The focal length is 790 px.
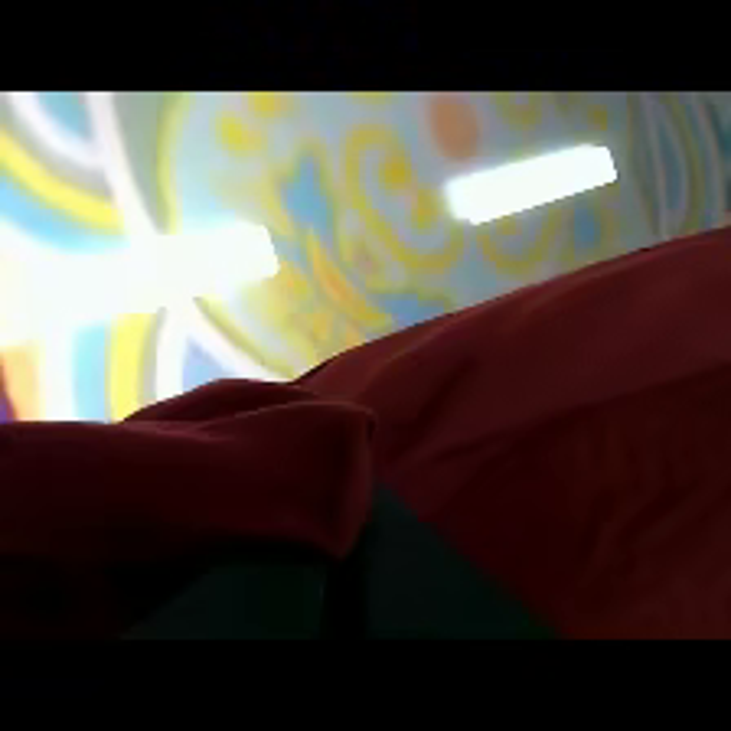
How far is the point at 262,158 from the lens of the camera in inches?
13.64

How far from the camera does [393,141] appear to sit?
39.6 centimetres

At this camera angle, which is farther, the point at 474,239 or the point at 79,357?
the point at 474,239

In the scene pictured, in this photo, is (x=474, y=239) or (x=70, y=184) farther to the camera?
(x=474, y=239)

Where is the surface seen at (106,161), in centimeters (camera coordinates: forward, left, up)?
(30.2, 9.1, 8.4)

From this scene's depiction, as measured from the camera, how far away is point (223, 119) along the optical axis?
33.6cm

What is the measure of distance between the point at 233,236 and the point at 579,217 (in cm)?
23.9

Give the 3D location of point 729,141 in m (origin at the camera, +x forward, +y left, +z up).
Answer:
(0.582, -0.288, 0.176)

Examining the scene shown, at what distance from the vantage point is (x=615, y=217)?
0.49m

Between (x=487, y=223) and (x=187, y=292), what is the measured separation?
7.41 inches

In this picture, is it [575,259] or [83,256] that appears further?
[575,259]

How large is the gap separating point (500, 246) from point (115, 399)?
23.5 centimetres

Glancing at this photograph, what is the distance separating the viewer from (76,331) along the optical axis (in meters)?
0.29

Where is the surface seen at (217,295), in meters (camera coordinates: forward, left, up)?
(0.323, 0.051, 0.034)

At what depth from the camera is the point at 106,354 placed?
292 millimetres

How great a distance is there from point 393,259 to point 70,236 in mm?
158

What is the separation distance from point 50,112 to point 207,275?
83mm

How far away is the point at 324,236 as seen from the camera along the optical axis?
0.36 metres

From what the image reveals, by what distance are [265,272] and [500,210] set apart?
162mm

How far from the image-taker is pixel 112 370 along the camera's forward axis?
0.962 ft

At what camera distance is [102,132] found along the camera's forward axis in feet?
0.99
